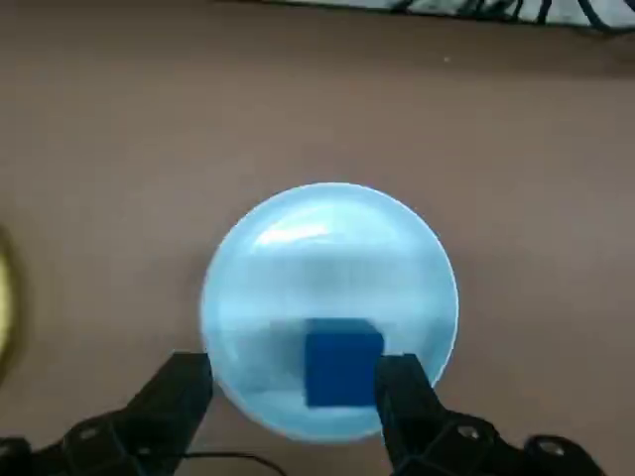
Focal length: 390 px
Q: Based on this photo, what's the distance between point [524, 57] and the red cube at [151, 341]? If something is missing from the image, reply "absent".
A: absent
Q: Where in the image can you see the deep blue cube? If something is missing from the image, reply "absent".
A: [342, 362]
Q: Where in the image do you see a light blue plate, and how far from the camera (in metres)? If something is missing from the image, reply "absent".
A: [328, 249], 0.293 metres
